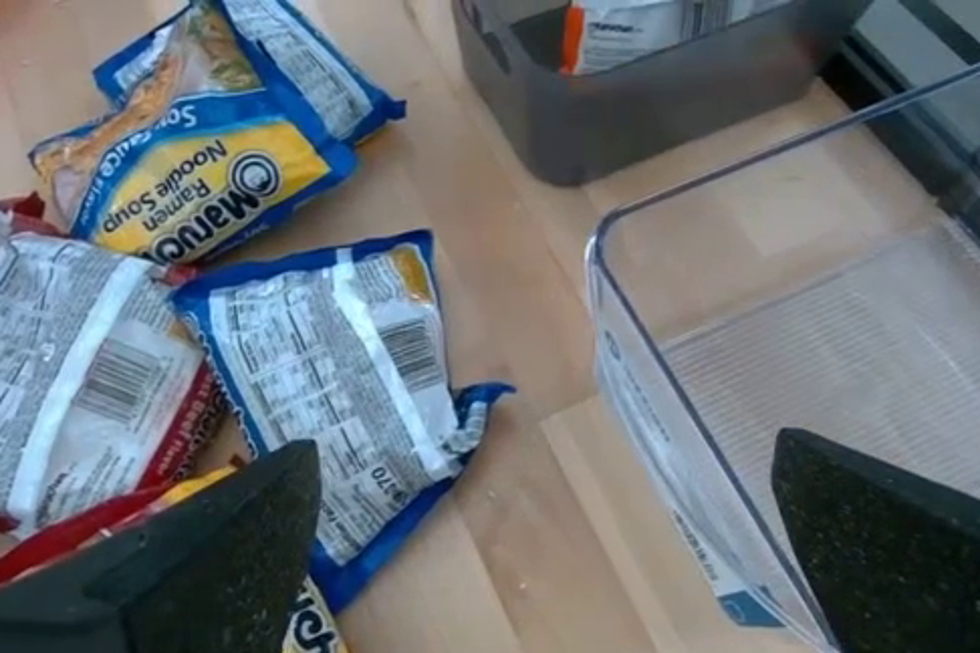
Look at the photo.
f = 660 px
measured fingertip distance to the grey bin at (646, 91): 25.0 centimetres
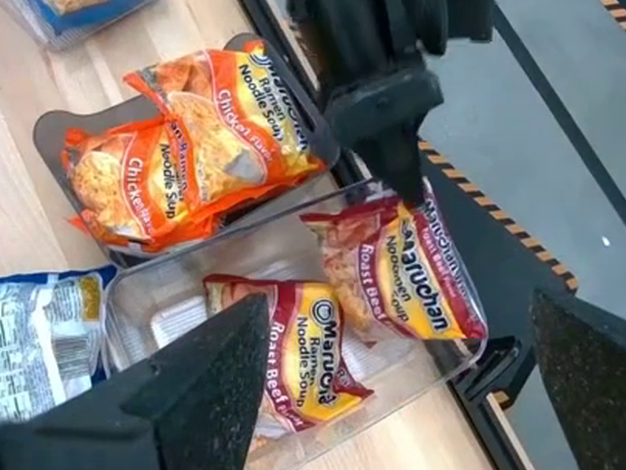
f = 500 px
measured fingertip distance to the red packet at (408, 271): 23.2 centimetres
